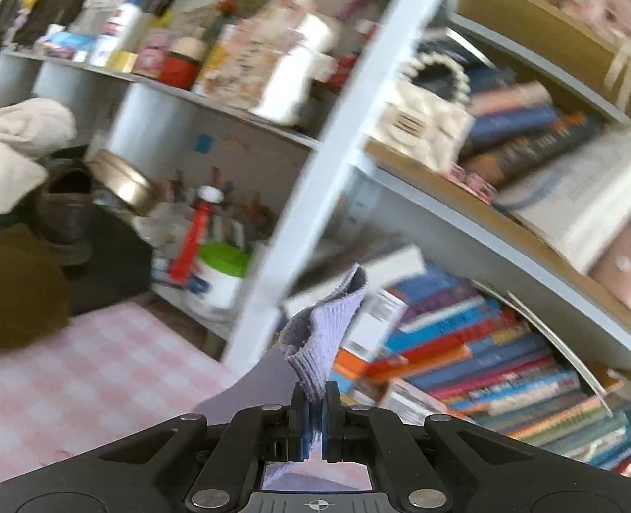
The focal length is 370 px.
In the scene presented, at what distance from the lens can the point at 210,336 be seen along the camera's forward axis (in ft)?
1.692

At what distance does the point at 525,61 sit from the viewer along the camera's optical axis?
439mm

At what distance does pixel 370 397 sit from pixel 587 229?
1.073 feet

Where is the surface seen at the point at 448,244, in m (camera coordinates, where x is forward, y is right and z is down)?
(0.623, 0.233, -0.024)

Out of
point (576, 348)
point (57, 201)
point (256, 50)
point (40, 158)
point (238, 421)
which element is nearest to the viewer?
point (238, 421)

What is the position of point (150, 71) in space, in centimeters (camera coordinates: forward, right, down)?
(54.1, -28.3, -32.9)

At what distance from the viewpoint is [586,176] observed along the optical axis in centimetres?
33.6

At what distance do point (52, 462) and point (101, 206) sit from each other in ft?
1.367

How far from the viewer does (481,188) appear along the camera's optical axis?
0.390m

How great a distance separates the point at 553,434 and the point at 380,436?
0.521m

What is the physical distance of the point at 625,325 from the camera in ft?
1.077

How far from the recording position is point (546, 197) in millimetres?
362

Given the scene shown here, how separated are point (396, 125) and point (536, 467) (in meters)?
0.386

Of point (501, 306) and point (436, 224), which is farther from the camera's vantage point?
point (436, 224)

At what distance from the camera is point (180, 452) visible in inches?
2.78

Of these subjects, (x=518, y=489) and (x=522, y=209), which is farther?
(x=522, y=209)

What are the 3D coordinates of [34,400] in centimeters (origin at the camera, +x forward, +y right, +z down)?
(24.4, -25.5, 12.0)

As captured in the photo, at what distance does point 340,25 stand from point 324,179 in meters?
0.224

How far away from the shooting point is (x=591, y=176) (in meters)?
0.330

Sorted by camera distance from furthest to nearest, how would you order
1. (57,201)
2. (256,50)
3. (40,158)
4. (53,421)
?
1. (40,158)
2. (256,50)
3. (57,201)
4. (53,421)

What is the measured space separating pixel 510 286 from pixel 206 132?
0.690 m

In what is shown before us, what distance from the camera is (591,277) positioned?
0.350m

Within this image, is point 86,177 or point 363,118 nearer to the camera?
point 363,118
